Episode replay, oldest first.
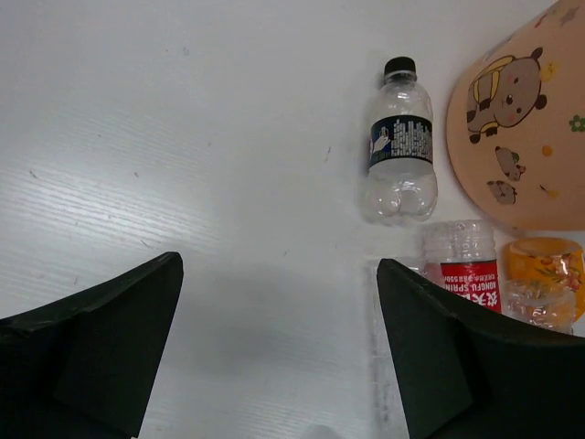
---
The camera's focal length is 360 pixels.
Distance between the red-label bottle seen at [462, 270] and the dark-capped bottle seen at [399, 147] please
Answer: 11.8 centimeters.
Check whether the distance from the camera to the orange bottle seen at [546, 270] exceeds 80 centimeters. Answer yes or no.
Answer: No.
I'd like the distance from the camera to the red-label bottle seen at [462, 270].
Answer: 30.8 centimeters.
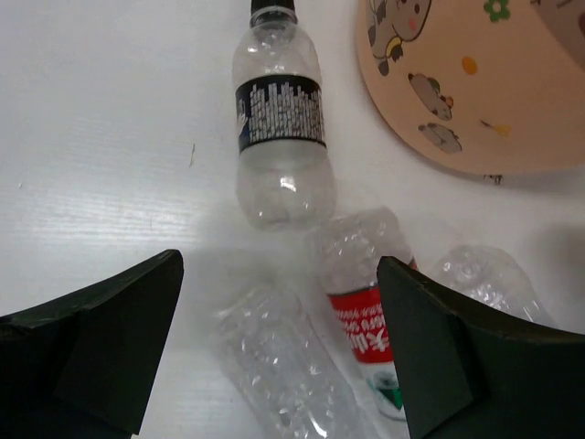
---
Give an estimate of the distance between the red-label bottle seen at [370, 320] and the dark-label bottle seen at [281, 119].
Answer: 12.9 centimeters.
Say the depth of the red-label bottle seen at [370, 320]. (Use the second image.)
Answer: 21.3 centimeters.
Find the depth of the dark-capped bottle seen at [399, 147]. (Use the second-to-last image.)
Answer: 30.4 centimeters.
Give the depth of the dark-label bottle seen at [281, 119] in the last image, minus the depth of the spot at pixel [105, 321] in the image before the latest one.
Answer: 11.5 centimeters.
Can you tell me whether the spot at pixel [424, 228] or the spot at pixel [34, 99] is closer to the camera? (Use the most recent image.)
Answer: The spot at pixel [34, 99].
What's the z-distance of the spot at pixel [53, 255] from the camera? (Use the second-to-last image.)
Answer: 26.2 centimeters.
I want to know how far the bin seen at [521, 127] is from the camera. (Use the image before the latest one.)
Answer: 29.6 centimeters.
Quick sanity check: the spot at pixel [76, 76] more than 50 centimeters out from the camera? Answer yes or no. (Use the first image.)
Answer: No.
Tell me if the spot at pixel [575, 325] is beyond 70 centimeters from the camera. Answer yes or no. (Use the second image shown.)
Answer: No.
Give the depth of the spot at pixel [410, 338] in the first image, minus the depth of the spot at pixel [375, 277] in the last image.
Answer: -10.3 centimeters.
